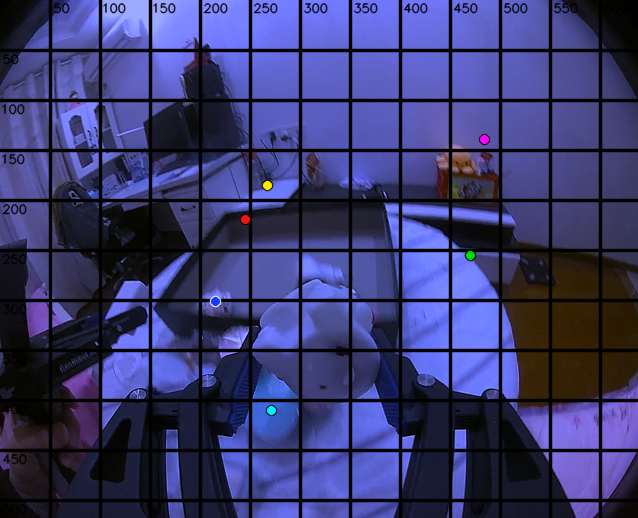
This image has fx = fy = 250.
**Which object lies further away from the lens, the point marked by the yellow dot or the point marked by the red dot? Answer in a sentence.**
Measured from the camera, the farther of the point marked by the yellow dot and the point marked by the red dot is the point marked by the yellow dot.

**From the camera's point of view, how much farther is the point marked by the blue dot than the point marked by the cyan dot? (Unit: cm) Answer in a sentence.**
Along the optical axis, the point marked by the blue dot lies beyond the point marked by the cyan dot by 11.3 centimeters.

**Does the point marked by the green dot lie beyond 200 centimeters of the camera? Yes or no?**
no

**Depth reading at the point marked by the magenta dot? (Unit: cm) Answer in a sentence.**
The point marked by the magenta dot appears at a camera distance of 94.3 centimeters.

